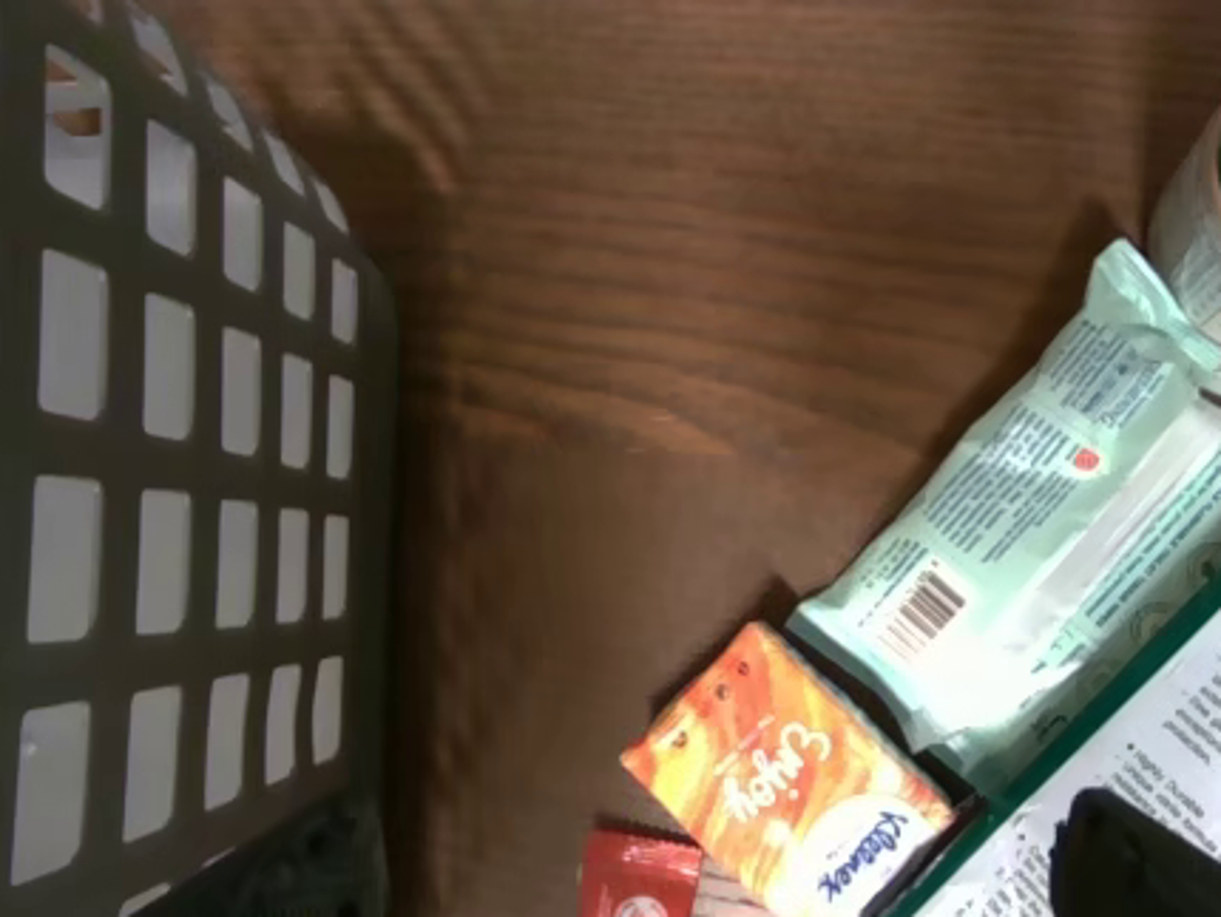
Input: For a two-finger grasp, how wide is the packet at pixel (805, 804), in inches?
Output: About 2.8 inches.
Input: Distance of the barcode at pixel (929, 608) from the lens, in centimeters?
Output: About 24.7 centimeters.
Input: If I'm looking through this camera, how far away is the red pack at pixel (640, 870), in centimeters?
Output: About 26.7 centimeters.
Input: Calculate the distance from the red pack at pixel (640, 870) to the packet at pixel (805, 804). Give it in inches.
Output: About 2.4 inches.
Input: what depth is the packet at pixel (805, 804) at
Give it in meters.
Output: About 0.239 meters.
